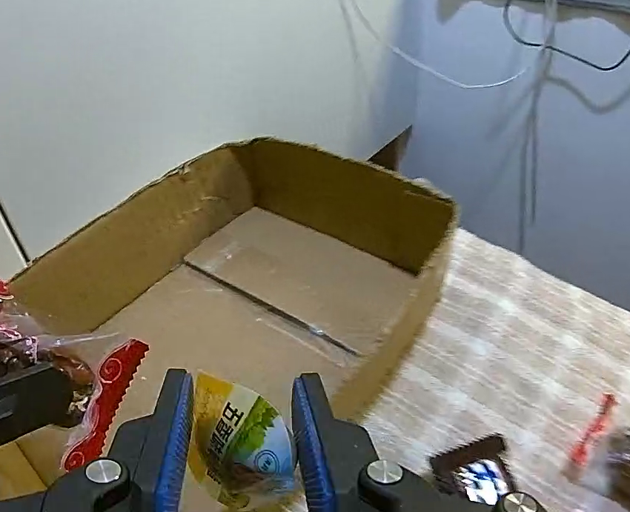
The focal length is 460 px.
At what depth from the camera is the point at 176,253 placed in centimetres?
30.1

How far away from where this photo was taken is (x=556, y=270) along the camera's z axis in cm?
71.0

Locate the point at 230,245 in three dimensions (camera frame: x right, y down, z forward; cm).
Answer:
(-5.9, -0.7, 31.4)

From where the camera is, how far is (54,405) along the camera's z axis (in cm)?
11.2

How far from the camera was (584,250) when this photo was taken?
0.66 m

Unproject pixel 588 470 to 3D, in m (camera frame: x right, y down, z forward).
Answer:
(0.149, 0.108, 0.190)

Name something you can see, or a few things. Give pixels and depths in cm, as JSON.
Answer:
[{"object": "yellow pouch", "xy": [243, 447], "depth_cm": 9.9}]

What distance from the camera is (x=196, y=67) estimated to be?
0.35m

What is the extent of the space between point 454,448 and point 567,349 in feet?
0.34

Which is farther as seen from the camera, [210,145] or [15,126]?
[210,145]

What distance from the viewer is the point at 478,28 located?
1.921 ft

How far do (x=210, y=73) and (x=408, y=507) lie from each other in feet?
1.23

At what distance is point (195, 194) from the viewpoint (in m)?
0.30

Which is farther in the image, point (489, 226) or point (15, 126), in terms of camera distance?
point (489, 226)

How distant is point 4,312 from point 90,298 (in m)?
0.12

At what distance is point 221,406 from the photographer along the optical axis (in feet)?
0.34

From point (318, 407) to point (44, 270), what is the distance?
197 mm

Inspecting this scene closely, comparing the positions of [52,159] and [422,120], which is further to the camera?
[422,120]
